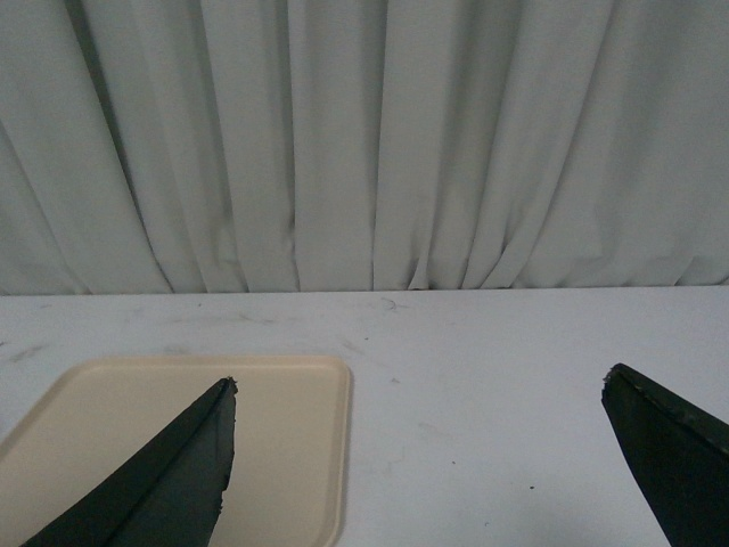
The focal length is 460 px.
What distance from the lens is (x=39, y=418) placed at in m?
0.438

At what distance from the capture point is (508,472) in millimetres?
380

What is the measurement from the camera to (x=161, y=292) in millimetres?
633

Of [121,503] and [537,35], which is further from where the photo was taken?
[537,35]

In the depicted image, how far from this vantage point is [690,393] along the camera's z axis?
0.453m

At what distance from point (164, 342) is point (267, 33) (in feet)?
1.184

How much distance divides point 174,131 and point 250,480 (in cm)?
35.0

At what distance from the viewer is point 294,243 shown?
1.886 ft

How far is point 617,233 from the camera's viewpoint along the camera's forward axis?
560 mm

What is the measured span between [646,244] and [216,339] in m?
0.548

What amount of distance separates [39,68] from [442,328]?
1.666ft

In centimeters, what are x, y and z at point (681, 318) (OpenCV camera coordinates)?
(39.6, 4.9, 56.1)

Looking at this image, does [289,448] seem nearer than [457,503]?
No

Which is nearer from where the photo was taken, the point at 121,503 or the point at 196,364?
the point at 121,503

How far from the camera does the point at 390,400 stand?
1.489 ft

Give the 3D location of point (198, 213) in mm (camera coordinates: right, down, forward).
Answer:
(-197, -78, 537)

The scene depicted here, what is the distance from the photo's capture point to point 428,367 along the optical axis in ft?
1.622
